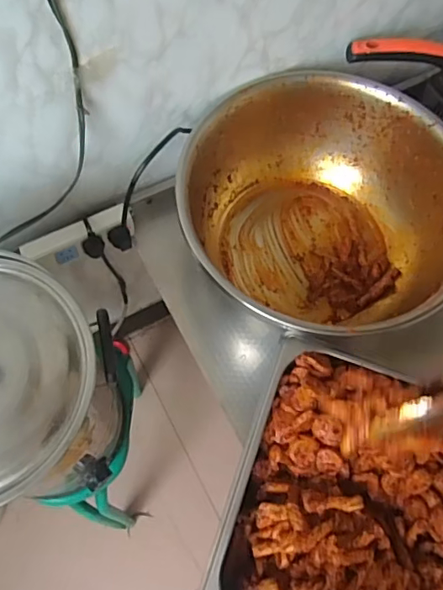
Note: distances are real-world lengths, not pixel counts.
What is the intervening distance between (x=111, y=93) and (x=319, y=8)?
0.989 ft

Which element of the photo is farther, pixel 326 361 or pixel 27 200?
pixel 27 200

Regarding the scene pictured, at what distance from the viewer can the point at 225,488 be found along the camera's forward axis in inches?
49.96

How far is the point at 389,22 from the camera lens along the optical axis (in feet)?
2.561

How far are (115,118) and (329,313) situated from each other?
412 mm

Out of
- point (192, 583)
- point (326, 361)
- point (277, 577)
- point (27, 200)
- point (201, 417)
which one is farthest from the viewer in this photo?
point (201, 417)

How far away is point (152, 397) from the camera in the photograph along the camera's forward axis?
1347 millimetres

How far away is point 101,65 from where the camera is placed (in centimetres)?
58.4

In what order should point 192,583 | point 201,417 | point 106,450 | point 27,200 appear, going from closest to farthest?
point 27,200, point 106,450, point 192,583, point 201,417

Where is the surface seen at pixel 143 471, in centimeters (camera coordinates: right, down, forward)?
(-19.2, 42.8, 127.8)

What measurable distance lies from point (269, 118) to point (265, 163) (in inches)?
2.99

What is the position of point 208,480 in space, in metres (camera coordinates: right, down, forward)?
(-0.032, 0.446, 1.277)

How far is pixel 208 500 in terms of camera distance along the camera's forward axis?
1253mm

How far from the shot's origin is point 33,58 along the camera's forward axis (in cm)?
53.0

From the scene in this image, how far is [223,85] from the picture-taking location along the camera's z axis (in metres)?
0.722

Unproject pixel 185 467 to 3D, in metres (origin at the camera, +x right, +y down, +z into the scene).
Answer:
(-0.090, 0.421, 1.289)

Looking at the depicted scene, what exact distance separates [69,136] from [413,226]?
0.512 meters

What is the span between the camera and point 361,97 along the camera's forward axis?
0.769 meters

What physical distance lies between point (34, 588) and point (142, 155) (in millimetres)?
1002

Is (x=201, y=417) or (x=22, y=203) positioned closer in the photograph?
(x=22, y=203)

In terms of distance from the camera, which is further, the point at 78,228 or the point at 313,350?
the point at 78,228

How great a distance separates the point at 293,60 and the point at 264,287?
332mm

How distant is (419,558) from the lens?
1.905ft
